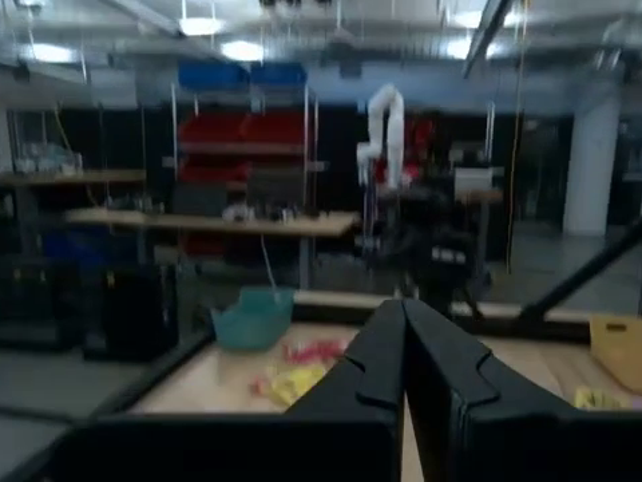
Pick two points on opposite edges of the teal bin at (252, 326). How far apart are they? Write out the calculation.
Physical size ~ 12.7 cm
Edges: (213, 319), (290, 319)
Size in the image = 290 - 213 = 77 px
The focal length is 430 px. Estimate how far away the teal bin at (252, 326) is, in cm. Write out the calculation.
Depth = focal length * physical size / size in the image = 430 * 12.7 / 77 = 70.9 cm
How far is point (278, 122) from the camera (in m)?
3.692
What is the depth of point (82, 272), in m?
2.393
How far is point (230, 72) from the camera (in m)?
3.614
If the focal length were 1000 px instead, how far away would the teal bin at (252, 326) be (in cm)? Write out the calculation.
Depth = focal length * physical size / size in the image = 1000 * 12.7 / 77 = 164.9 cm
